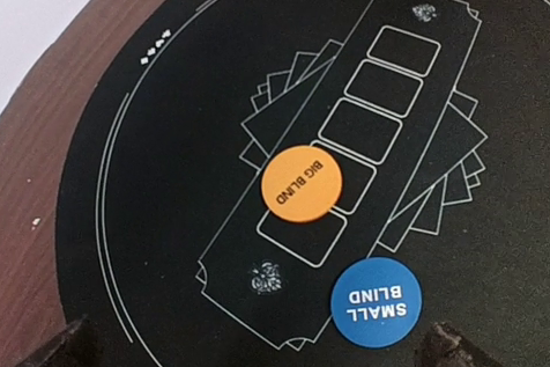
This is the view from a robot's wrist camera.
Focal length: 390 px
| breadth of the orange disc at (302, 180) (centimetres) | 5.0 |
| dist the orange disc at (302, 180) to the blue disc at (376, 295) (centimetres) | 8.1 |
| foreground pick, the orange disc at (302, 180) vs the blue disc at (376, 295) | blue disc |
